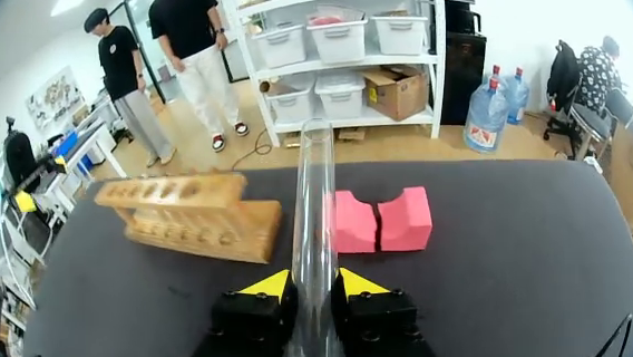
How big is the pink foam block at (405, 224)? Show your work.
Physical span ≈ 5.4 cm
Endpoints: (403, 188), (407, 250)
Span in pixels = √((407 − 403)² + (250 − 188)²) = 62 px
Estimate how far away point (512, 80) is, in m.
1.20
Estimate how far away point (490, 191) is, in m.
0.22
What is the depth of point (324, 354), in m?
0.09
